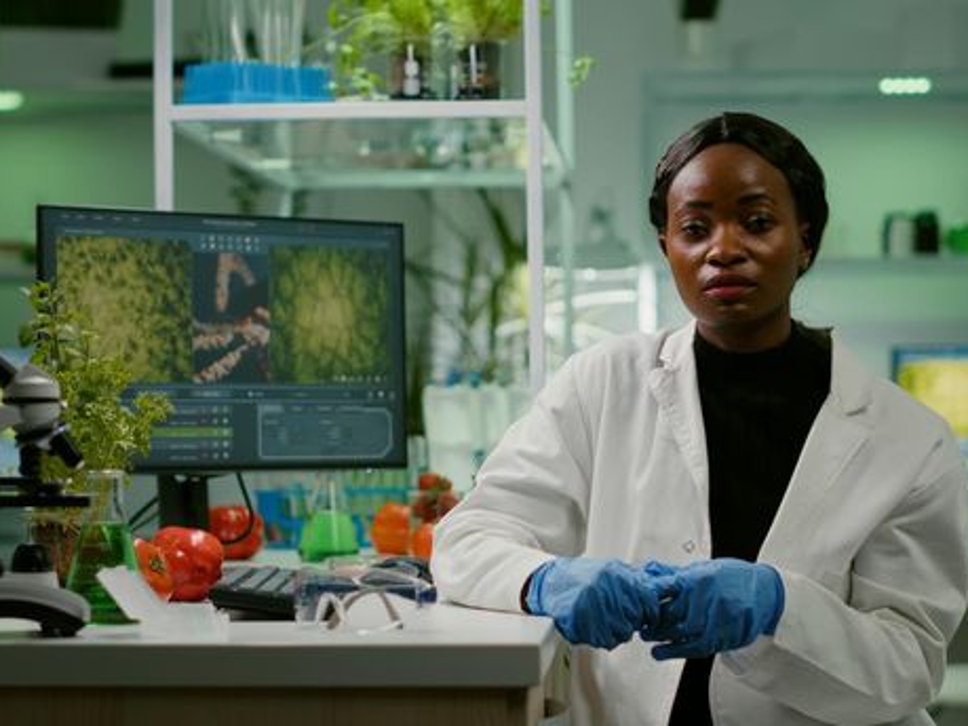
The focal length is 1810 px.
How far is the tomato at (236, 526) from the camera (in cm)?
274.4
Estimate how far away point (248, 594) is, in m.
1.982
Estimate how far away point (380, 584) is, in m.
1.805
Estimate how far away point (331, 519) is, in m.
2.787
